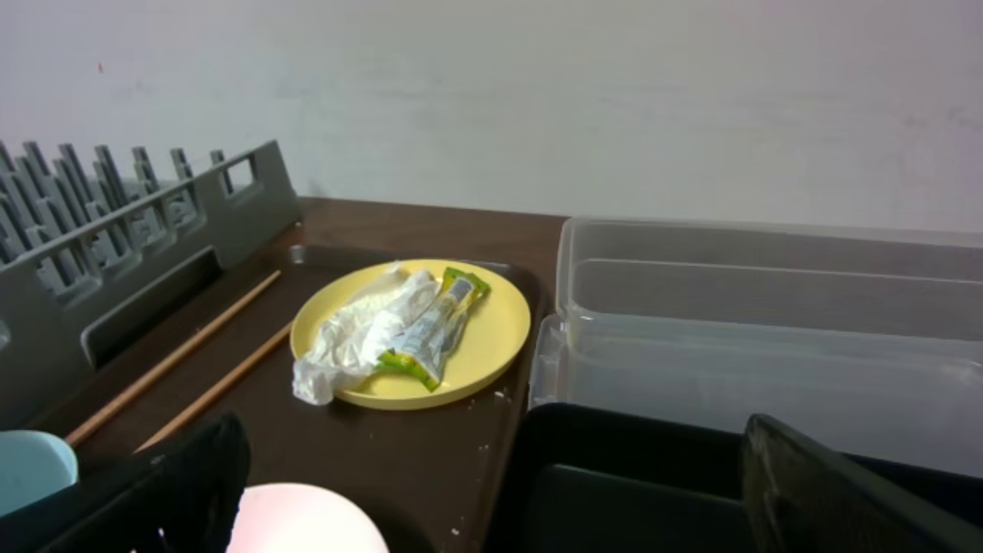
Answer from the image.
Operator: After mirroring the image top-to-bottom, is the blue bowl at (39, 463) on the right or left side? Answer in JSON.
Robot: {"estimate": "left"}
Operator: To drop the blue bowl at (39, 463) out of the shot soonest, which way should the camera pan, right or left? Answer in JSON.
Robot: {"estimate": "right"}
